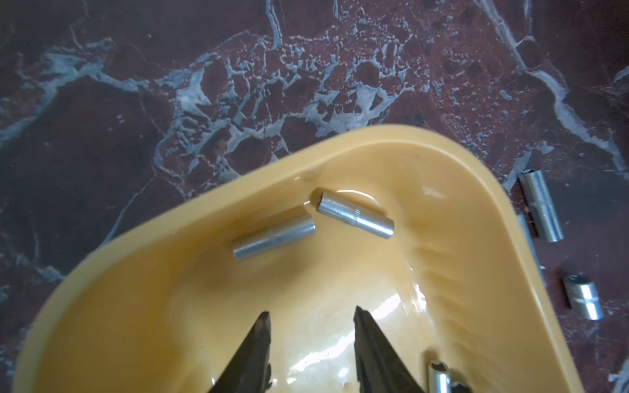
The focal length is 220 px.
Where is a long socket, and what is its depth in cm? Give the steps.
Position in the image: (278, 235)
Edges: (232, 252), (314, 222)
Size in the image = √((314 − 232)² + (252 − 222)²) = 87 px
Physical size ≈ 4.5 cm
Depth = focal length × physical size / size in the image = 220 × 4.5 / 87 = 11.4 cm
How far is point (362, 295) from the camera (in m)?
0.135
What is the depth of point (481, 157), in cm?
15.1
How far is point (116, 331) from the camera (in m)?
0.085
